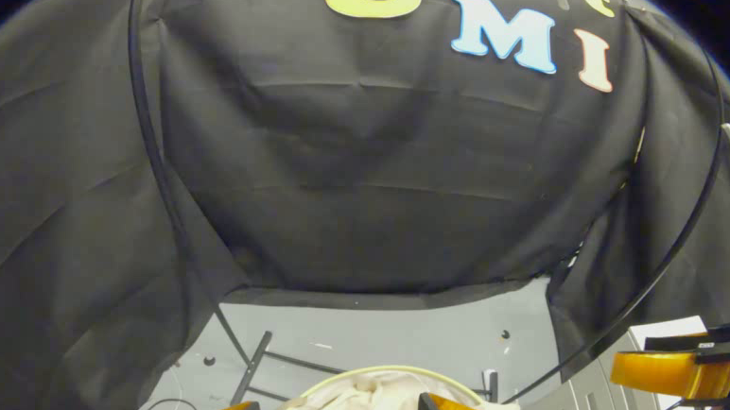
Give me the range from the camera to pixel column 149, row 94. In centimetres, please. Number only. 74.3
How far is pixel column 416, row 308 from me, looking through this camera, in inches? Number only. 50.0
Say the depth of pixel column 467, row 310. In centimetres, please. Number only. 128.1
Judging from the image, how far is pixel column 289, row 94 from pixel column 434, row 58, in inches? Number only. 18.1
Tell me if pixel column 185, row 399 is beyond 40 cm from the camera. Yes
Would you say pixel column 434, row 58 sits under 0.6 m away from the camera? No
